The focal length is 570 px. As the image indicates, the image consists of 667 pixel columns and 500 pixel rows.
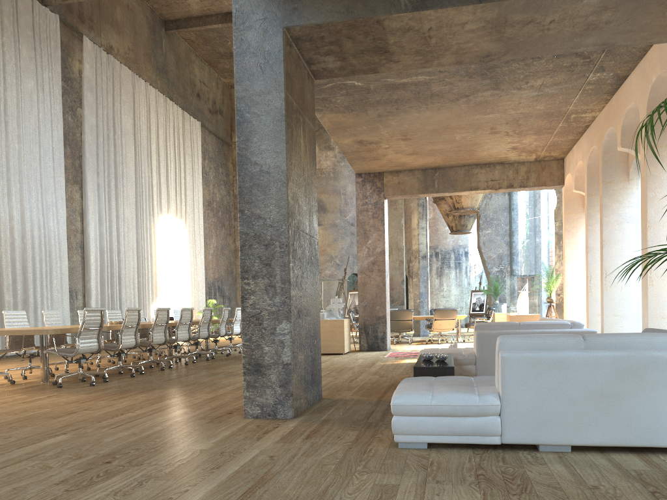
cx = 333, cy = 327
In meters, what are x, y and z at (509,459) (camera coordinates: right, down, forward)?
(1.04, 0.78, 3.38)

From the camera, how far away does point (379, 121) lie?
8.96m

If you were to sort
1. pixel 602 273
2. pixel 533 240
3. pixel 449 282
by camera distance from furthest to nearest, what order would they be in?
pixel 533 240 → pixel 449 282 → pixel 602 273

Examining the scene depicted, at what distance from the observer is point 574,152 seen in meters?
10.6

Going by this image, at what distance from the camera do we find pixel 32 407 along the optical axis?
5765 mm

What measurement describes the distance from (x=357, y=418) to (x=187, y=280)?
1823cm

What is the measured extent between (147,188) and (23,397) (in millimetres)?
13806

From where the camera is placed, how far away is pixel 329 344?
460 inches

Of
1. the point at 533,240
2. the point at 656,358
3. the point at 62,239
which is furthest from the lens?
the point at 533,240

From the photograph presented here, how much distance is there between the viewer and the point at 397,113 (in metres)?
8.63

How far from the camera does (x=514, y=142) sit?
10318 mm

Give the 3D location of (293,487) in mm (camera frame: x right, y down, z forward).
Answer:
(-206, 826, 2943)

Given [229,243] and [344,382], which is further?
[229,243]

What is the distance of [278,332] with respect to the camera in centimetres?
484

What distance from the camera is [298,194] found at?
5128 millimetres

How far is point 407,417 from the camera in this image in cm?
369

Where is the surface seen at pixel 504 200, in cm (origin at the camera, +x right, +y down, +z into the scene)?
(537, -399, 1797)

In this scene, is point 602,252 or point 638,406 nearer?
point 638,406

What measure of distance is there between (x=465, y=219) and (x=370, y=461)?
60.6 feet

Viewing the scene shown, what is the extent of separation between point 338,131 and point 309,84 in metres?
3.93

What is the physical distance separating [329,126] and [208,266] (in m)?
15.9

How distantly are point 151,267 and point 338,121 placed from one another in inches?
474

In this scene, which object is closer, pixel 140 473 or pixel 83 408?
pixel 140 473
